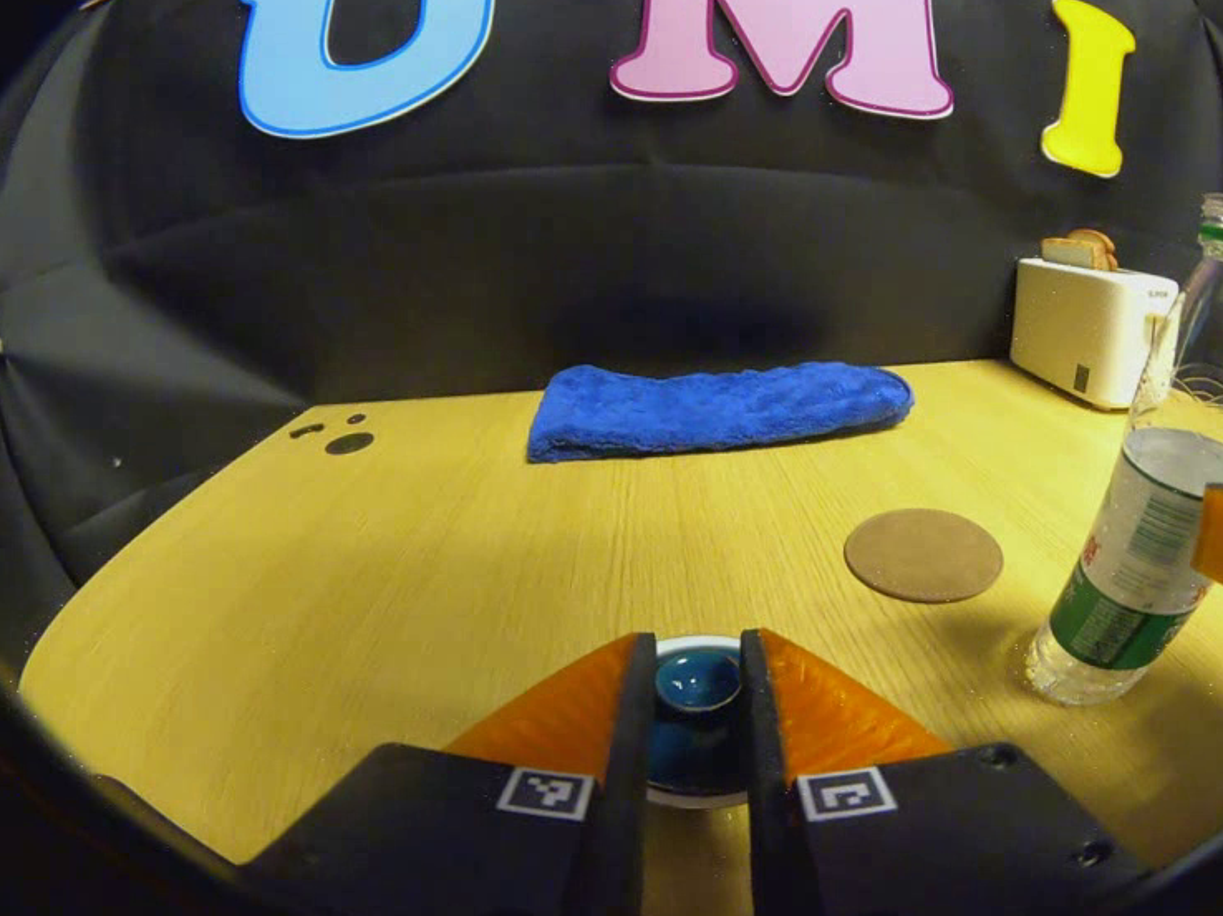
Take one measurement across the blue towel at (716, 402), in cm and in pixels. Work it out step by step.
Real size ≈ 34.5 cm
Edge pixels: (536, 415), (908, 389)
Size in the image = sqrt((908 - 536)^2 + (415 - 389)^2) = 373 px
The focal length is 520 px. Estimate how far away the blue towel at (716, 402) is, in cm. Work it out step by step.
Distance = focal length * real size / size in the image = 520 * 34.5 / 373 = 48.1 cm
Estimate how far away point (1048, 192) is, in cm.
50.1
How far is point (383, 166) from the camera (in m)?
0.417
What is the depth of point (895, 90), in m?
0.427
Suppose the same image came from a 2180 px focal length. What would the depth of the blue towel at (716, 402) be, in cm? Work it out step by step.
Distance = focal length * real size / size in the image = 2180 * 34.5 / 373 = 201.6 cm
